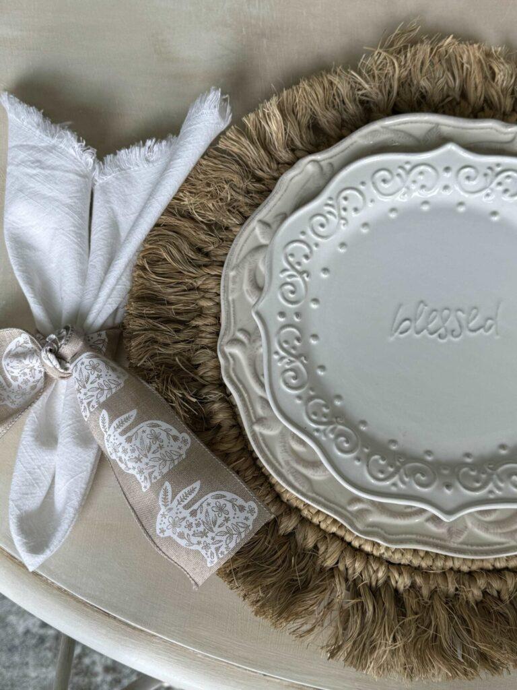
Give me the width of the ribbon tail at [167, 469], please. Answer in a sentence.
=> It's about 53 millimeters across.
The ribbon tail at [167, 469] — real length? Tell me briefly.
=> around 143 millimeters
Looking at this picture, how long is the ribbon knot at [60, 352]? Tell me briefly.
=> Looks like 30 millimeters.
I'd like the distance from the camera to the ribbon knot at [60, 352]. Tell me briefly.
=> Roughly 503 millimeters from the viewpoint.
i need the depth for the ribbon tail at [167, 469]
Tell me briefly.
=> 491 millimeters.
